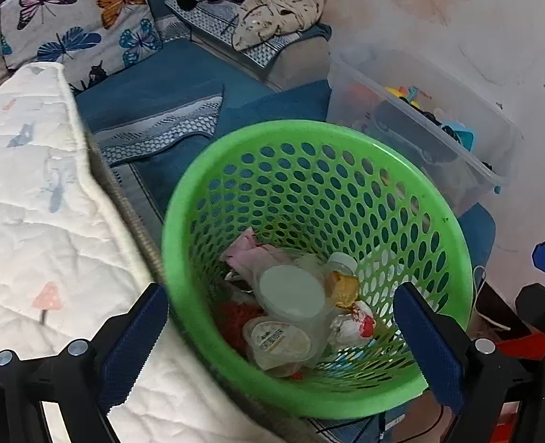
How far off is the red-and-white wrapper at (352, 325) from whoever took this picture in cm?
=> 30.8 centimetres.
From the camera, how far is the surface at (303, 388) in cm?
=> 17.9 centimetres.
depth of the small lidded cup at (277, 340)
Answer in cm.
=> 26.2 centimetres.
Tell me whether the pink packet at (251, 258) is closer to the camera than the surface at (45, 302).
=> Nope.
